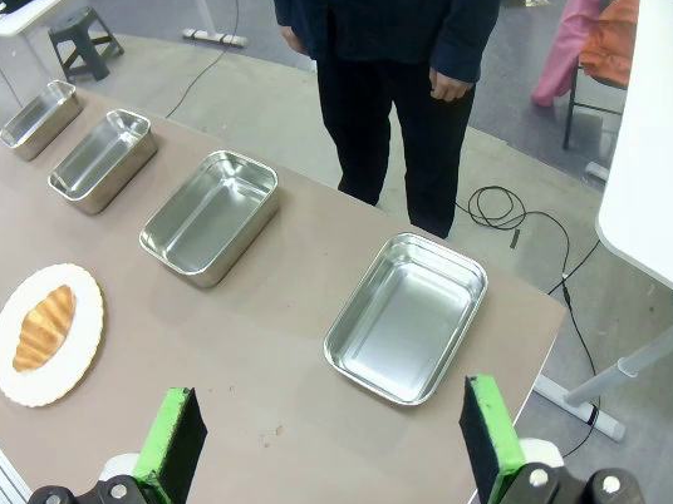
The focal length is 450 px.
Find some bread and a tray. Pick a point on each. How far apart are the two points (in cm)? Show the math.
Bread: pixel (45, 325), depth ≈ 55.4 cm
Tray: pixel (394, 340), depth ≈ 52.2 cm
Gap across the image ≈ 46.9 cm
Depth gap = 55.4 − 52.2 = 3.2 cm
Distance = √(gap across the image² + depth gap²) = √(46.9² + 3.2²) = 47.0 cm
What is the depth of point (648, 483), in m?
1.083
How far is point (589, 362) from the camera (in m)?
1.294
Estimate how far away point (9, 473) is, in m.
0.633
